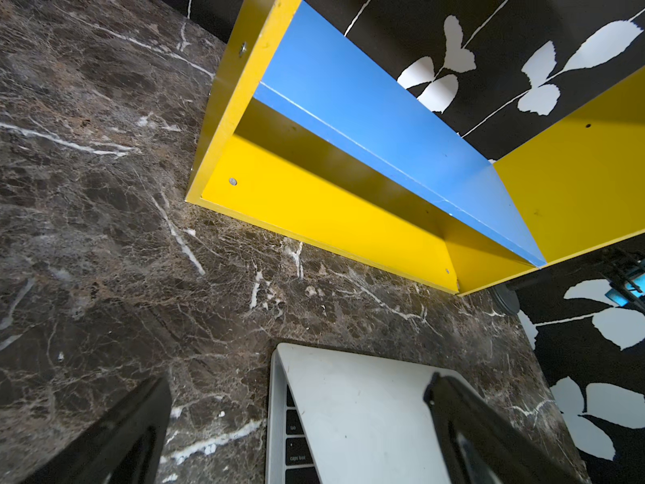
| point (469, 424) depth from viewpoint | 8cm |
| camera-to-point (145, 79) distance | 29cm |
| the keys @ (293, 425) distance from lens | 23cm |
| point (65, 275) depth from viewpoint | 18cm |
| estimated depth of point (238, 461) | 20cm |
